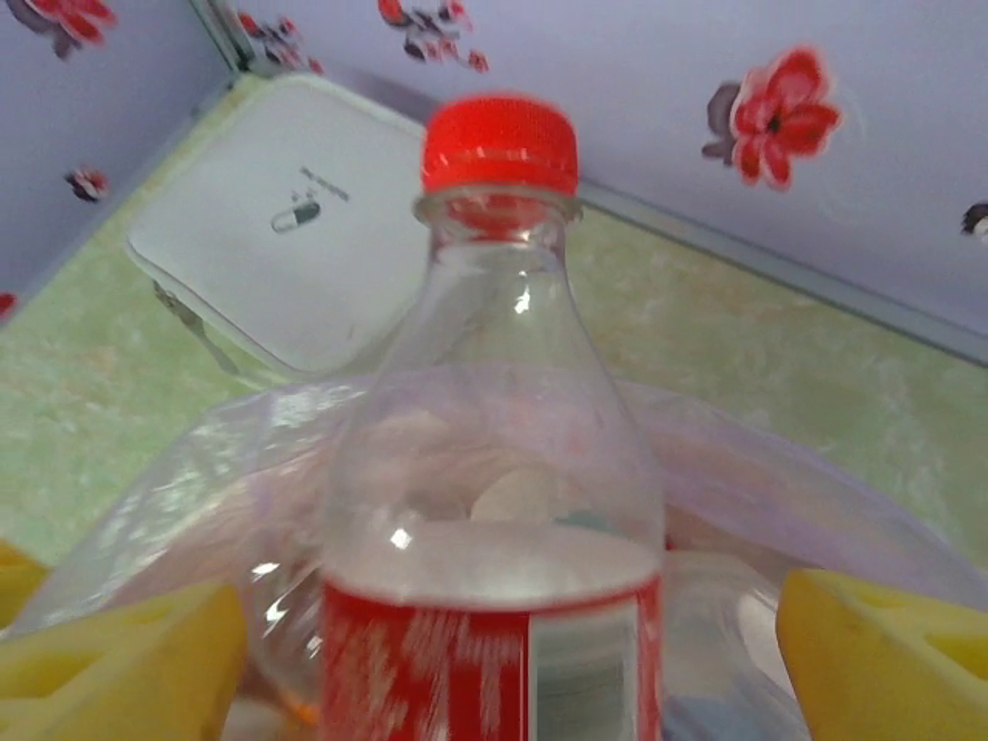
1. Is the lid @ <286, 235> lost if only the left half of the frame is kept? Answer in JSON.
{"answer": "no"}
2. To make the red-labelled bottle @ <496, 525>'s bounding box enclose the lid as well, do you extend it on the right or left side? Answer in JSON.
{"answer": "left"}
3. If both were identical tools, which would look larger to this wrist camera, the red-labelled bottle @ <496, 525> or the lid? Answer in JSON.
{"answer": "the red-labelled bottle"}
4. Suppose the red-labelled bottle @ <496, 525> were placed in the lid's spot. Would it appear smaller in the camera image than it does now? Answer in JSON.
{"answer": "yes"}
